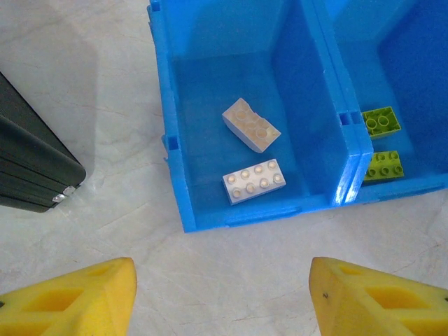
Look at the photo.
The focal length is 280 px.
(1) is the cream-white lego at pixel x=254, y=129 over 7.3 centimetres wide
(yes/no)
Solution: no
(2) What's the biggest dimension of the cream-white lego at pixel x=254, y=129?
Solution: 6.3 centimetres
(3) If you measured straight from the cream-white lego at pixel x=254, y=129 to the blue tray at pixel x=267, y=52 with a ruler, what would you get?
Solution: 12.8 centimetres
